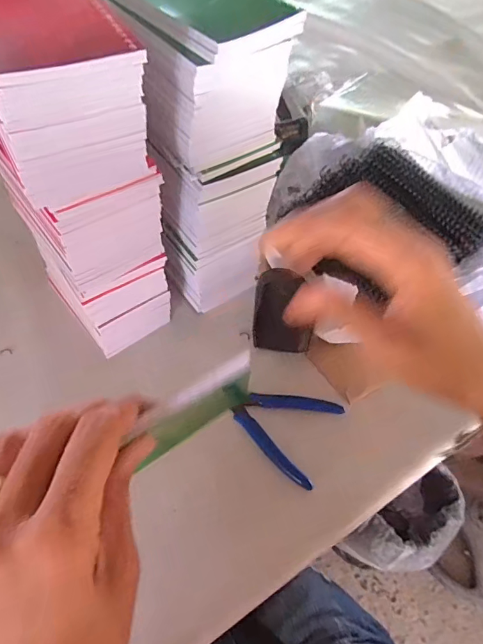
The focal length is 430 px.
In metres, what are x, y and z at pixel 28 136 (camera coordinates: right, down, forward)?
(-0.120, -0.104, 0.244)

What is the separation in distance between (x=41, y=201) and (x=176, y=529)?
282mm

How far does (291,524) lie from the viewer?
15.24 inches

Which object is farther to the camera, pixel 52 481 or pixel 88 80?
pixel 88 80

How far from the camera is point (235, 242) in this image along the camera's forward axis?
0.423 metres

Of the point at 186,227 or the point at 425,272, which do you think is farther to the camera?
the point at 186,227

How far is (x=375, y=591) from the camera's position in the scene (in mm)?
1018

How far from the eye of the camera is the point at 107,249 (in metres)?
0.341

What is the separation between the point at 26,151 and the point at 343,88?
662 mm

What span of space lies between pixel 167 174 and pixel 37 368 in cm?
23.7

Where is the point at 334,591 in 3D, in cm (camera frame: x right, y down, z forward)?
(11.5, 33.5, 51.9)

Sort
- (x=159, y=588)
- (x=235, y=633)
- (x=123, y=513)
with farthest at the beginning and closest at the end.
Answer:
(x=235, y=633) > (x=159, y=588) > (x=123, y=513)

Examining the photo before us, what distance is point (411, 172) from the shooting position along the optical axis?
0.467m

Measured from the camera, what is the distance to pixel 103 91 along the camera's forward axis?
25.1cm

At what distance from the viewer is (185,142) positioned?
1.050 ft

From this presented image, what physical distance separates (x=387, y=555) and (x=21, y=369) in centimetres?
72.1

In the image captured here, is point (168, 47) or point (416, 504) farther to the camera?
point (416, 504)

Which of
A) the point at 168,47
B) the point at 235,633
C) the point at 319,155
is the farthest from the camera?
the point at 319,155

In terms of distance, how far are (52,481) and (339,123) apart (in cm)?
68.7

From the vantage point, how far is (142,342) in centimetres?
46.7

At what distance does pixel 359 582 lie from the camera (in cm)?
102.2

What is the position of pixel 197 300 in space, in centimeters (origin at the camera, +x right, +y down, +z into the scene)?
(-4.8, -2.3, 47.3)

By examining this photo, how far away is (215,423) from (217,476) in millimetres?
49
